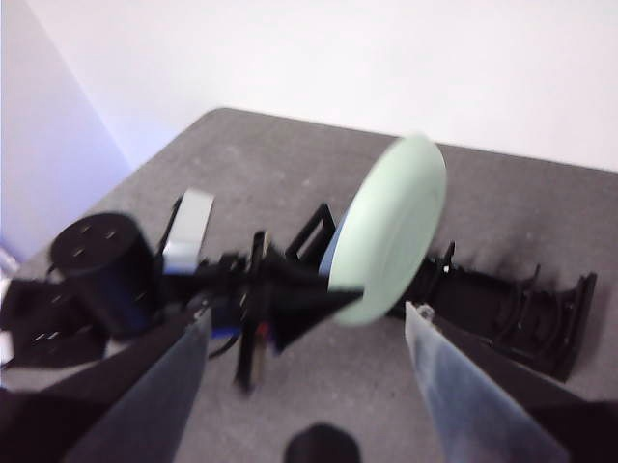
Would the hand remain short of the green plate at <390, 227> following a 36 centimeters forward move along its axis? True or false?

False

From the jaws, how far left or right is the green plate at <390, 227>? Tell me briefly.

Close to 6.5 centimeters to the right.

